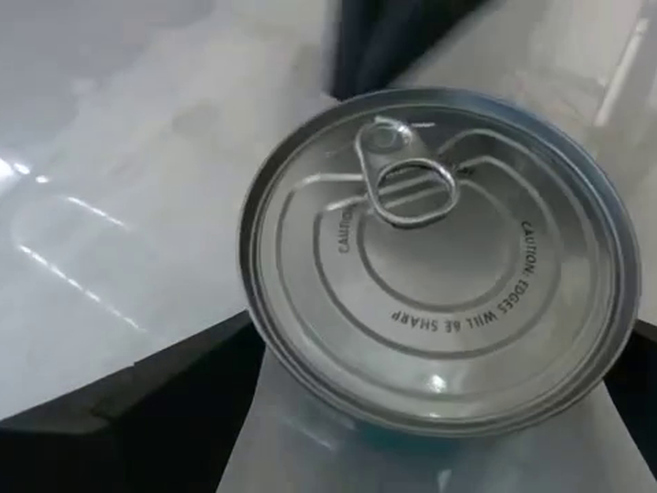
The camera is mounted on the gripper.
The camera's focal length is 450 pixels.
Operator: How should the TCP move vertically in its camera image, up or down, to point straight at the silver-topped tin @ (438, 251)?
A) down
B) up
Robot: B) up
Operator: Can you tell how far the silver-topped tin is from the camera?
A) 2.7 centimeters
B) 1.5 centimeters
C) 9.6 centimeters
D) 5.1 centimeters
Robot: C) 9.6 centimeters
